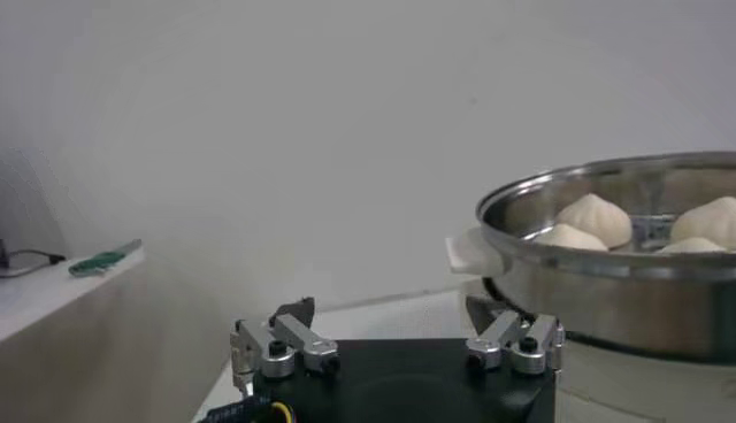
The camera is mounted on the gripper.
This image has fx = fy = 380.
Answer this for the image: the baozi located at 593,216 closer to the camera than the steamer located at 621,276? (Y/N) N
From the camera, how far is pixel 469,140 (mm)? about 623 mm
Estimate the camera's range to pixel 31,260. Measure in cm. about 65.5 cm
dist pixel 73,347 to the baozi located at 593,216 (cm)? about 95.1 cm
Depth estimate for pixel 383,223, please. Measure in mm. about 668 mm
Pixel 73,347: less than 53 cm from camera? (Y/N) N
